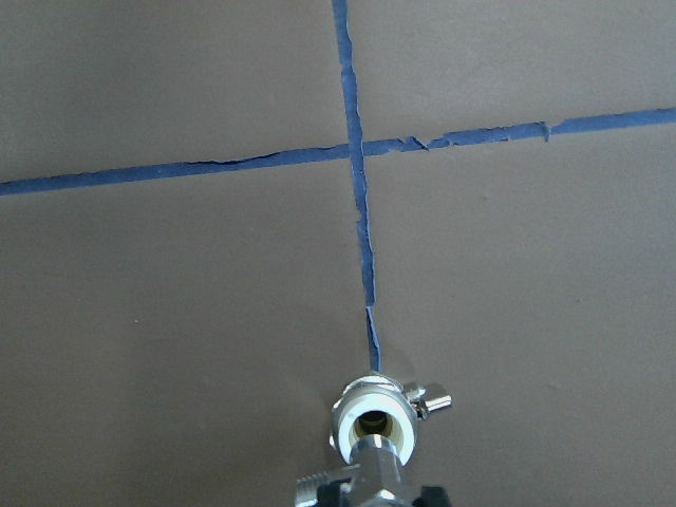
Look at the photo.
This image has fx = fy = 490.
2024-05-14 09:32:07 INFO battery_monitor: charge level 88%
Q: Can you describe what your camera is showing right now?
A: I see a plain brownish-grey surface with crossing blue lines that look like tape, and a white ring-shaped part with metal fittings near the bottom.
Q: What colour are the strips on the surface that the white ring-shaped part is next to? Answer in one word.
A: Blue
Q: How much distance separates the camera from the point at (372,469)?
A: 184 millimeters.
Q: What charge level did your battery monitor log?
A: 88%
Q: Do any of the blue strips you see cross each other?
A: Yes, they cross.
